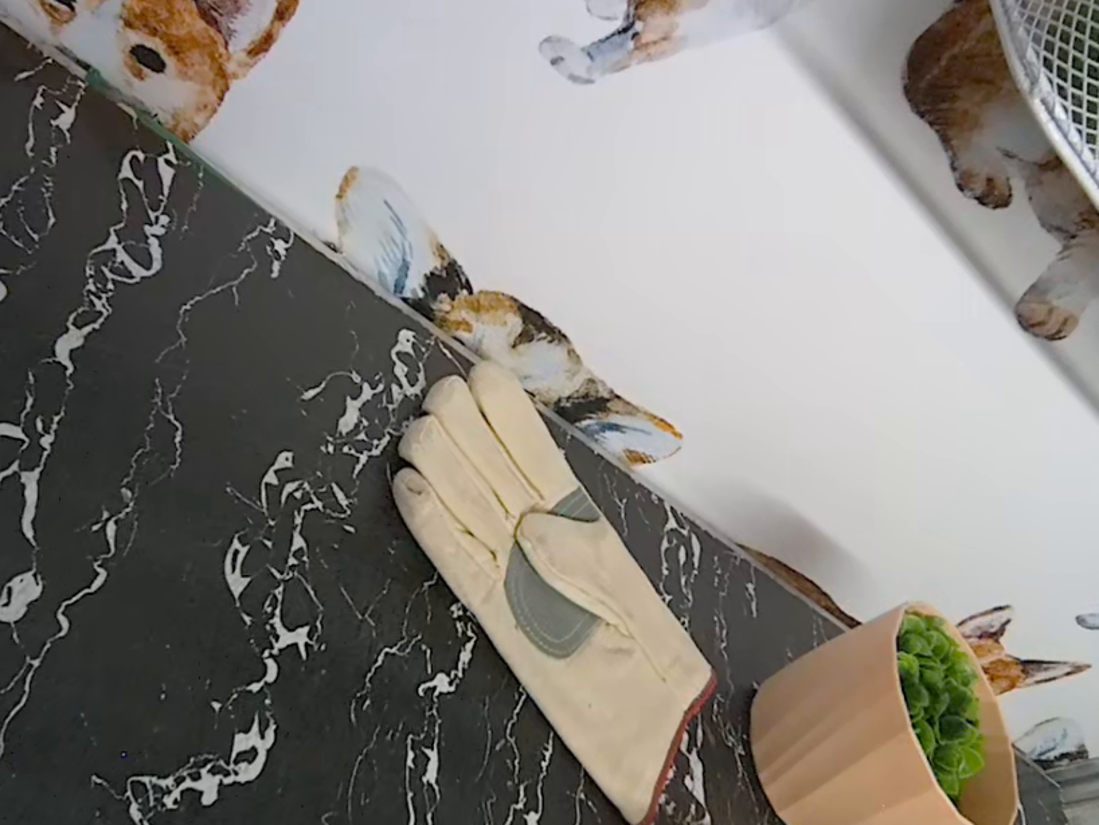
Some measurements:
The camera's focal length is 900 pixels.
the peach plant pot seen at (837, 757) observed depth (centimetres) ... 52
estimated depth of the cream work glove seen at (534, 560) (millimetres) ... 510
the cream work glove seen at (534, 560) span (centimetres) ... 24
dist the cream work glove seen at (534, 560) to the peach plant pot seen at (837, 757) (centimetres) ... 21
